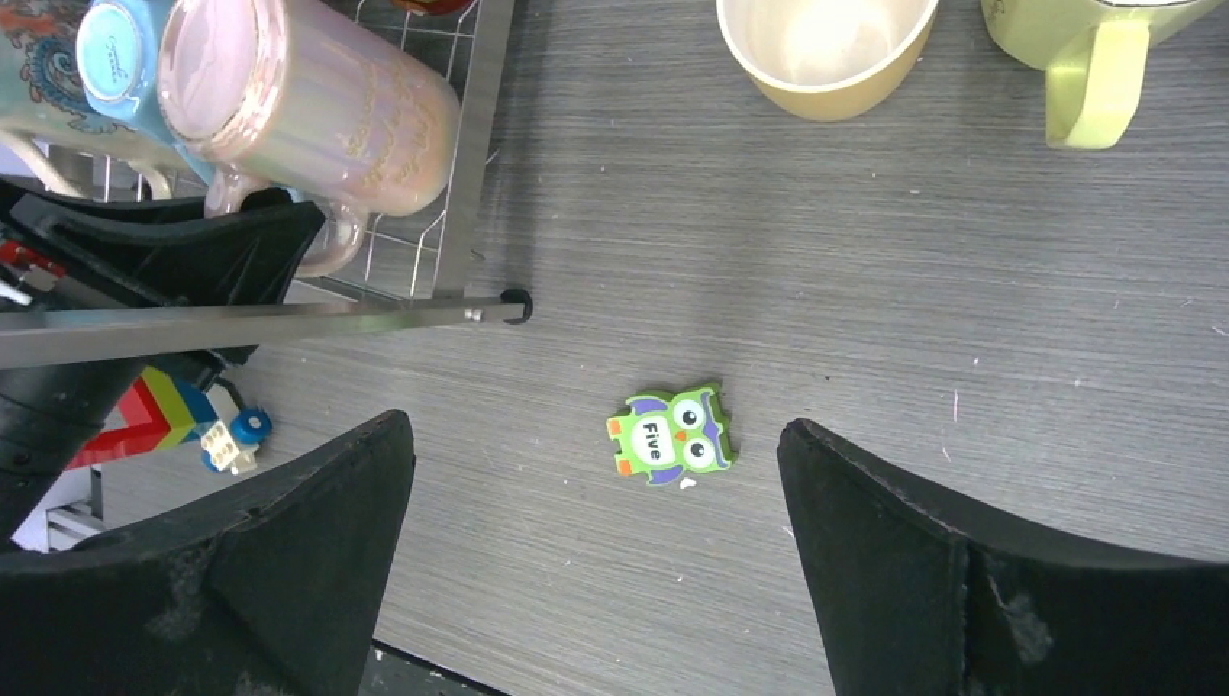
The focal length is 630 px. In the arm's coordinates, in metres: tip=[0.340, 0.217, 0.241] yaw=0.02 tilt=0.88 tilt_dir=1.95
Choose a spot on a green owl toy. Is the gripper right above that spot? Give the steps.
Green owl toy: pixel (671, 438)
Where the gripper would land: (754, 360)
Error right in the image ≈ -0.045 m
Error up in the image ≈ -0.046 m
Image right, in the arm's axes = (cos(yaw), sin(yaw)) = (cos(0.02), sin(0.02)) = (1.000, 0.020)
Image up, in the arm's axes = (-sin(yaw), cos(yaw)) = (-0.020, 1.000)
Move = error right * image right + error up * image up = -0.045 * (1.000, 0.020) + (-0.046) * (-0.020, 1.000) = (-0.044, -0.047) m
New position = tip + move = (0.340, 0.217) + (-0.044, -0.047) = (0.296, 0.170) m
Distance to move = sqrt((-0.044)^2 + (-0.047)^2) = 0.064 m
Lined up (within 0.02 m)? 0.064 >= 0.02, so no
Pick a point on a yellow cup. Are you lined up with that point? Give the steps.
Yellow cup: pixel (825, 51)
Where the gripper would land: (754, 360)
Error right in the image ≈ 0.036 m
Error up in the image ≈ 0.161 m
Image right, in the arm's axes = (cos(yaw), sin(yaw)) = (cos(0.02), sin(0.02)) = (1.000, 0.020)
Image up, in the arm's axes = (-sin(yaw), cos(yaw)) = (-0.020, 1.000)
Move = error right * image right + error up * image up = 0.036 * (1.000, 0.020) + 0.161 * (-0.020, 1.000) = (0.033, 0.162) m
New position = tip + move = (0.340, 0.217) + (0.033, 0.162) = (0.373, 0.379) m
Distance to move = sqrt(0.033^2 + 0.162^2) = 0.165 m
Lined up (within 0.02 m)? 0.165 >= 0.02, so no
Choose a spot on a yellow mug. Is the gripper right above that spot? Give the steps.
Yellow mug: pixel (1081, 39)
Where the gripper would land: (754, 360)
Error right in the image ≈ 0.126 m
Error up in the image ≈ 0.122 m
Image right, in the arm's axes = (cos(yaw), sin(yaw)) = (cos(0.02), sin(0.02)) = (1.000, 0.020)
Image up, in the arm's axes = (-sin(yaw), cos(yaw)) = (-0.020, 1.000)
Move = error right * image right + error up * image up = 0.126 * (1.000, 0.020) + 0.122 * (-0.020, 1.000) = (0.124, 0.125) m
New position = tip + move = (0.340, 0.217) + (0.124, 0.125) = (0.464, 0.342) m
Distance to move = sqrt(0.124^2 + 0.125^2) = 0.176 m
Lined up (within 0.02 m)? 0.176 >= 0.02, so no
